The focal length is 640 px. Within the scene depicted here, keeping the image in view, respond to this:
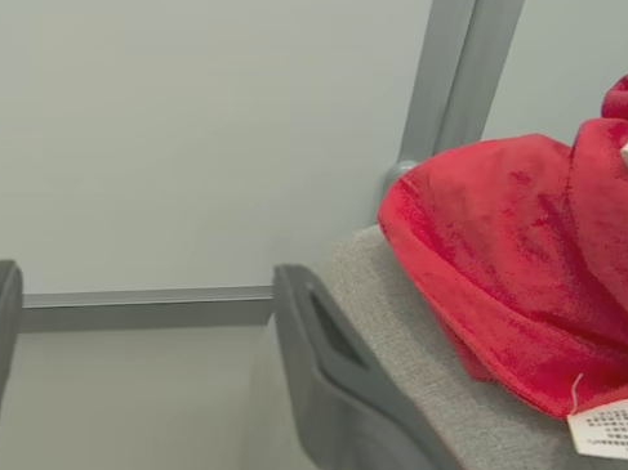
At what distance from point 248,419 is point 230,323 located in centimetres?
34.8

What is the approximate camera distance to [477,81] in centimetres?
66.9

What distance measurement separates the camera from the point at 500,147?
32.2 cm

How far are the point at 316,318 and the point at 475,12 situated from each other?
0.594 metres

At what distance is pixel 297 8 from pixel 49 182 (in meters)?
0.292

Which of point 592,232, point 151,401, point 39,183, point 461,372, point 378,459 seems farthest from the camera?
point 151,401

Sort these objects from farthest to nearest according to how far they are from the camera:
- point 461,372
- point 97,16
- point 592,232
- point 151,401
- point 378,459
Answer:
point 151,401
point 97,16
point 461,372
point 592,232
point 378,459

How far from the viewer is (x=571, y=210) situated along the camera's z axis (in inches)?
10.62

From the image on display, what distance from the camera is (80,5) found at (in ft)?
1.709

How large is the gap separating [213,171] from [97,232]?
14.3cm

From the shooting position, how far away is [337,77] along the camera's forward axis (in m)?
0.628

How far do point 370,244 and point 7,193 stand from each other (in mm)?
399

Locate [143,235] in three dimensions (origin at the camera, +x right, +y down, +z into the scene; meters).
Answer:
(-0.181, 0.000, 0.671)

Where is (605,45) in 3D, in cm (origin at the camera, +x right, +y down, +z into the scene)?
(26.1, -17.7, 67.8)

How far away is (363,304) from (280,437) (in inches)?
3.39

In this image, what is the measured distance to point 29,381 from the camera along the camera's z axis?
66.8 centimetres

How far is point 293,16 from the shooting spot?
581 millimetres

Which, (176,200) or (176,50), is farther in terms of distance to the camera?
(176,200)

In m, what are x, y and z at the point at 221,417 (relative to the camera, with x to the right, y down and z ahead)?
(-0.097, 0.196, 0.679)

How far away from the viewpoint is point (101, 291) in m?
0.701

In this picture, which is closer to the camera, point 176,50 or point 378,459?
point 378,459

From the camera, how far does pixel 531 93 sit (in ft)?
2.263

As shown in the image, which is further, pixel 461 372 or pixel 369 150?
pixel 369 150
